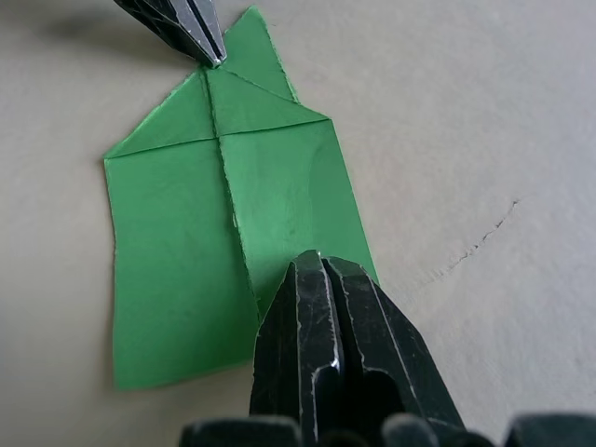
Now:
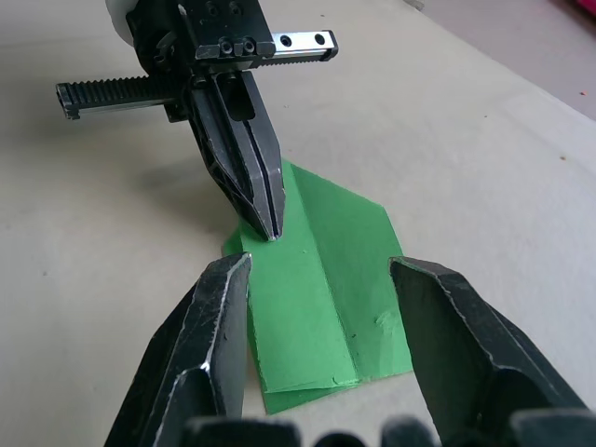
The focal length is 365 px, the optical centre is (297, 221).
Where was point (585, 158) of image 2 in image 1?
out of view
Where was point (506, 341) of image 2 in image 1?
on the gripper
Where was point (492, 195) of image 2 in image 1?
[550, 51]
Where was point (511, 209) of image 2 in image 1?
[578, 68]
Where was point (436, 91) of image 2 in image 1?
out of view
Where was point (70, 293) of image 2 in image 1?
out of view
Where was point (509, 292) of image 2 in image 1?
[575, 180]
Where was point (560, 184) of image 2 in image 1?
out of view
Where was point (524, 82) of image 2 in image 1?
out of view
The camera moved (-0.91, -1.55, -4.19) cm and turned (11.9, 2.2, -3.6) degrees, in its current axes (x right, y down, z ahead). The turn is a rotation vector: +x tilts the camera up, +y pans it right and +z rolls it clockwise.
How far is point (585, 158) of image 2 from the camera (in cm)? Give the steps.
Same point in image 1: out of view, so can't triangulate
Depth ~ 21.3 cm
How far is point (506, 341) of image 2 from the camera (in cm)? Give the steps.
Same point in image 1: it moves with the camera, so can't triangulate
Depth ~ 6.2 cm
